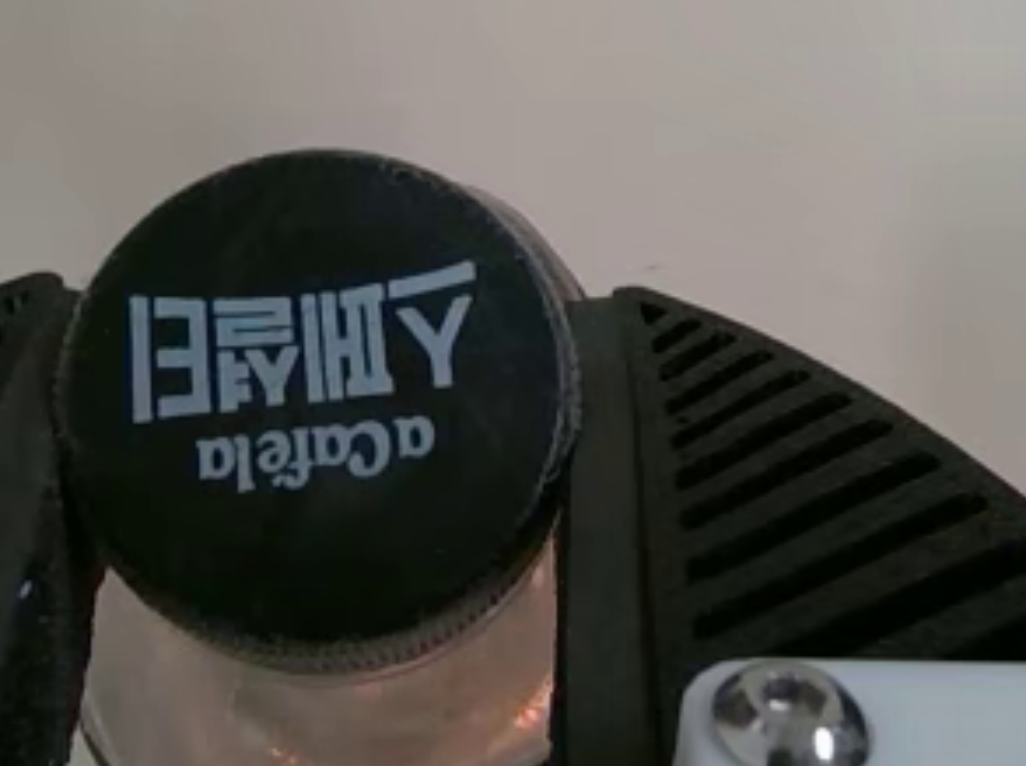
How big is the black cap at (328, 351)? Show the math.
True span ≈ 4.0 cm
Endpoints: (252, 656), (377, 157)
Apparent span = sqrt((377 - 252)^2 + (656 - 157)^2) = 514 px
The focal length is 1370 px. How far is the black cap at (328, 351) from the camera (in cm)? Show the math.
Depth = focal length * true span / apparent span = 1370 * 4.0 / 514 = 10.7 cm
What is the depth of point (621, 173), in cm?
30.2
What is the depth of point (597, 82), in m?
0.312
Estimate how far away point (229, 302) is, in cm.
10.7
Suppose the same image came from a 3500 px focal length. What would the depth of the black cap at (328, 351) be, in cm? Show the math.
Depth = focal length * true span / apparent span = 3500 * 4.0 / 514 = 27.2 cm
